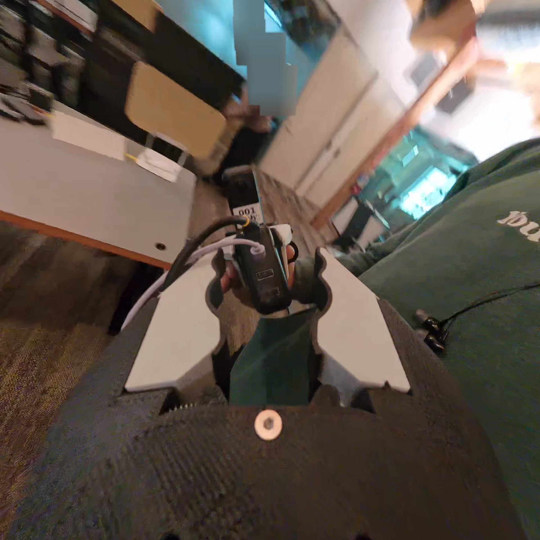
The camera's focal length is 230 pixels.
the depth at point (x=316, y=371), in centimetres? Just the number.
7.7

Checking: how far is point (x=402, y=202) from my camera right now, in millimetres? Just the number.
4830

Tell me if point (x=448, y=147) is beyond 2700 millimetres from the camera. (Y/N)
Y

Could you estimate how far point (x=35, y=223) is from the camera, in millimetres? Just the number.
581

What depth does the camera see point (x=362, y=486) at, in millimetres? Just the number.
42

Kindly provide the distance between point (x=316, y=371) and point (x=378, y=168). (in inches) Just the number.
232.2

